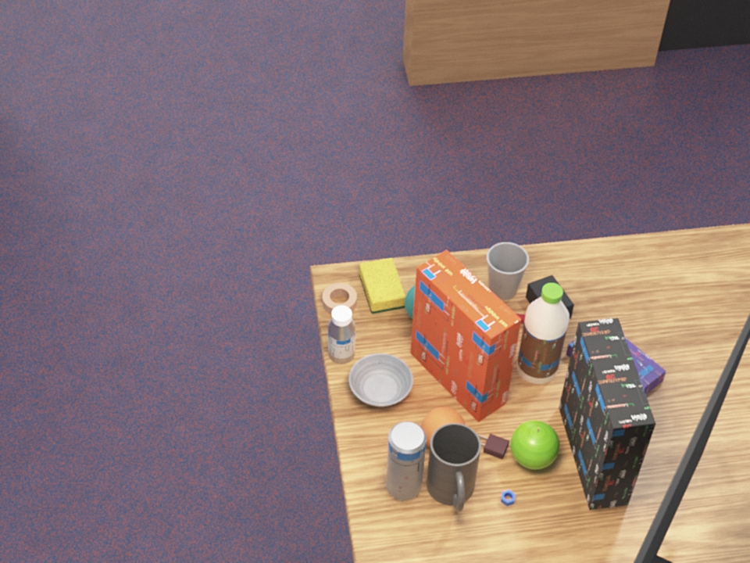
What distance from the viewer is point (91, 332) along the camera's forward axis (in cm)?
320.9

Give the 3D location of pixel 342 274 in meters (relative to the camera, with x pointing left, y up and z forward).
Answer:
(0.054, 0.012, 2.127)

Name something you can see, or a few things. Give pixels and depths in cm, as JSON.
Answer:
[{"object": "plug", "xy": [494, 446], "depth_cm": 189.6}, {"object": "bowl", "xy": [380, 379], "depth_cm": 198.5}]

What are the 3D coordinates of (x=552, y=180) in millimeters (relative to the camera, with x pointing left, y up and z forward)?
(-501, 285, 3593)

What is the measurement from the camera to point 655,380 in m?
1.967

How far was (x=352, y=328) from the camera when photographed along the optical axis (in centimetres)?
195.8

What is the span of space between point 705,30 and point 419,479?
2.540 m

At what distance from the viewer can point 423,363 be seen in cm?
200.0

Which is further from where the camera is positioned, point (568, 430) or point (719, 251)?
point (719, 251)

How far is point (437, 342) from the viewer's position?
1925 mm

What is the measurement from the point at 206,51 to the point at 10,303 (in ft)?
3.568

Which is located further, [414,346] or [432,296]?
[414,346]

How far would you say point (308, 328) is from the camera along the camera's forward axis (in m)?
3.234

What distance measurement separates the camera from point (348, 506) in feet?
6.048

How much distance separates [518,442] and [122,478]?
4.460 feet

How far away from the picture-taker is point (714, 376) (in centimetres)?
200.8

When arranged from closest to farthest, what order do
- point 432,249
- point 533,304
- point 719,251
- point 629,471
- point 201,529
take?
point 629,471
point 533,304
point 719,251
point 201,529
point 432,249

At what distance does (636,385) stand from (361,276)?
55.3 centimetres
